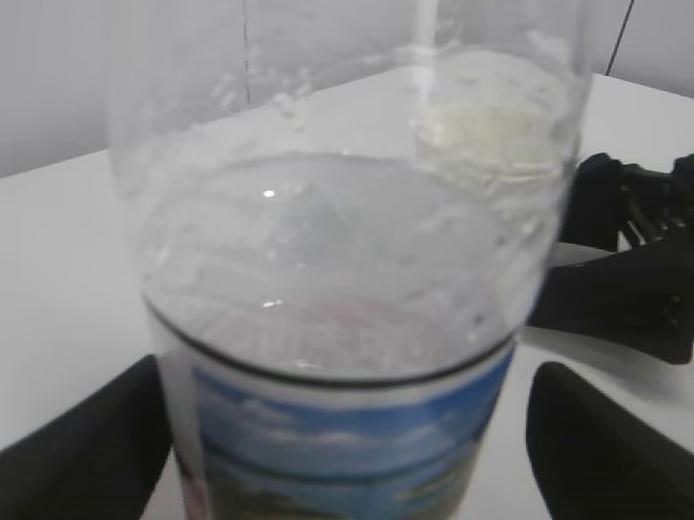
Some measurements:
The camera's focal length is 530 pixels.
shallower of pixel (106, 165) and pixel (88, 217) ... pixel (88, 217)
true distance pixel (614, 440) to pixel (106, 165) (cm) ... 35.8
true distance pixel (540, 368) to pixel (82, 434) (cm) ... 8.7
